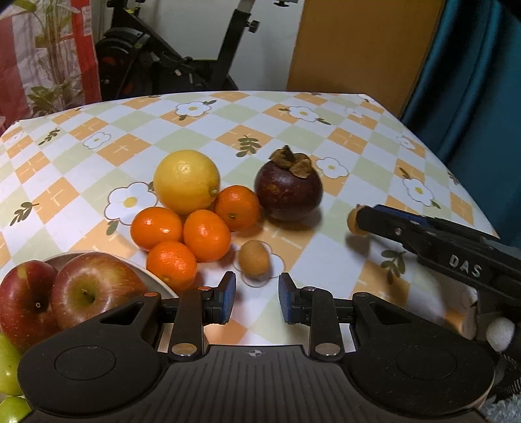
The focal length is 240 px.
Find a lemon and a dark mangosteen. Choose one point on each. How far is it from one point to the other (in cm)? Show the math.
Lemon: at (186, 182), depth ≈ 17.9 cm
Dark mangosteen: at (288, 191), depth ≈ 19.0 cm
Gap across the image ≈ 7.9 cm
Depth gap = 19.0 - 17.9 = 1.1 cm
Straight-line distance = √(gap across the image² + depth gap²) = √(7.9² + 1.1²) = 8.0 cm
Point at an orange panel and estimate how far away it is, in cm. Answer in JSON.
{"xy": [358, 42], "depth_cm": 41.8}
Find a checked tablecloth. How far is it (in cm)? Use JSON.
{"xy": [358, 136], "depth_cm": 35.5}
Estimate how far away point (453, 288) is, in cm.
19.7
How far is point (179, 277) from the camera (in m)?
0.155
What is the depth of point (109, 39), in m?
0.728
